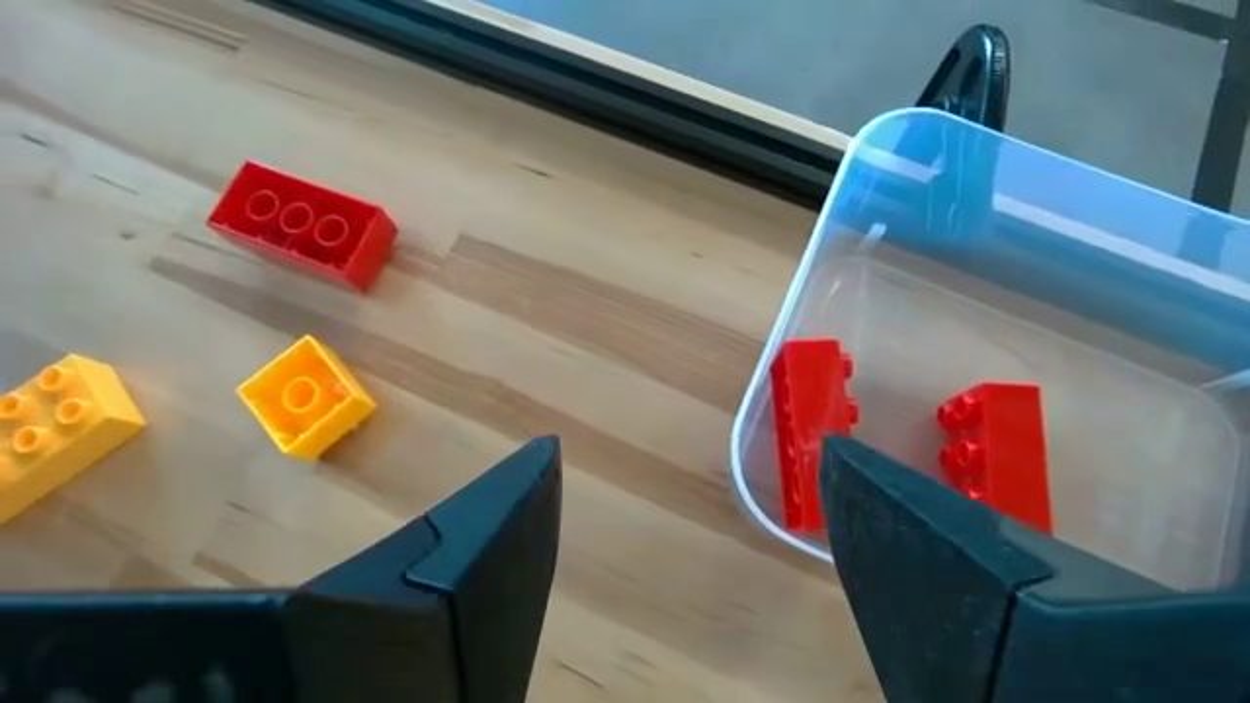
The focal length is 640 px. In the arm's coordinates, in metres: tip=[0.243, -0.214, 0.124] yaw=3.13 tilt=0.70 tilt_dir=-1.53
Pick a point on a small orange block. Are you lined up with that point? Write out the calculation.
Small orange block: at (305, 399)
Going straight down, the gripper lands at: (681, 523)
Offset right in the image: about -0.139 m
Offset up in the image: about 0.042 m
Image right, in the arm's axes = (cos(yaw), sin(yaw)) = (cos(3.13), sin(3.13)) = (-1.000, 0.012)
Image up, in the arm's axes = (-sin(yaw), cos(yaw)) = (-0.012, -1.000)
Move = offset right * image right + offset up * image up = -0.139 * (-1.000, 0.012) + 0.042 * (-0.012, -1.000) = (0.138, -0.044) m
New position = tip + move = (0.243, -0.214) + (0.138, -0.044) = (0.381, -0.258) m
Distance to move = sqrt(0.138^2 + (-0.044)^2) = 0.145 m
Lined up (within 0.02 m)? 0.145 >= 0.02, so no
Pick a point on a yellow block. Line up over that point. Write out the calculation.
Yellow block: at (71, 416)
Going straight down, the gripper lands at: (681, 523)
Offset right in the image: about -0.221 m
Offset up in the image: about 0.034 m
Image right, in the arm's axes = (cos(yaw), sin(yaw)) = (cos(3.13), sin(3.13)) = (-1.000, 0.012)
Image up, in the arm's axes = (-sin(yaw), cos(yaw)) = (-0.012, -1.000)
Move = offset right * image right + offset up * image up = -0.221 * (-1.000, 0.012) + 0.034 * (-0.012, -1.000) = (0.221, -0.037) m
New position = tip + move = (0.243, -0.214) + (0.221, -0.037) = (0.464, -0.251) m
Distance to move = sqrt(0.221^2 + (-0.037)^2) = 0.224 m
Lined up before moving (within 0.02 m)? 0.224 >= 0.02, so no
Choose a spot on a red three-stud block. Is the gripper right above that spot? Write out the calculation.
Red three-stud block: at (813, 407)
Going straight down, the gripper lands at: (681, 523)
Offset right in the image: about 0.045 m
Offset up in the image: about 0.037 m
Image right, in the arm's axes = (cos(yaw), sin(yaw)) = (cos(3.13), sin(3.13)) = (-1.000, 0.012)
Image up, in the arm's axes = (-sin(yaw), cos(yaw)) = (-0.012, -1.000)
Move = offset right * image right + offset up * image up = 0.045 * (-1.000, 0.012) + 0.037 * (-0.012, -1.000) = (-0.045, -0.036) m
New position = tip + move = (0.243, -0.214) + (-0.045, -0.036) = (0.198, -0.250) m
Distance to move = sqrt((-0.045)^2 + (-0.036)^2) = 0.058 m
Lined up (within 0.02 m)? 0.058 >= 0.02, so no
